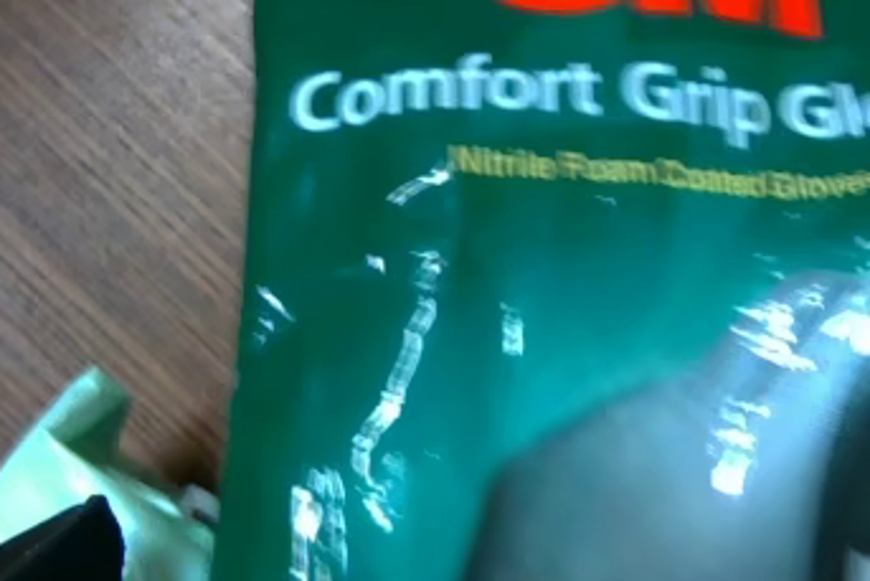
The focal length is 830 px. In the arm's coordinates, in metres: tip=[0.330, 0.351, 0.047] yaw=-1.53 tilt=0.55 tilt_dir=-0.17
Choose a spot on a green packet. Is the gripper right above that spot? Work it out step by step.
Green packet: at (714, 303)
Spot straight below the gripper: (505, 528)
Error right in the image ≈ 0.030 m
Error up in the image ≈ 0.029 m
Image right, in the arm's axes = (cos(yaw), sin(yaw)) = (cos(-1.53), sin(-1.53)) = (0.041, -0.999)
Image up, in the arm's axes = (-sin(yaw), cos(yaw)) = (0.999, 0.041)
Move = error right × image right + error up × image up = 0.030 × (0.041, -0.999) + 0.029 × (0.999, 0.041) = (0.030, -0.029) m
Target = tip + move = (0.330, 0.351) + (0.030, -0.029) = (0.360, 0.322) m
Length of the move = √(0.030² + (-0.029)²) = 0.042 m
Lined up (within 0.02 m)? 0.042 ≥ 0.02, so no
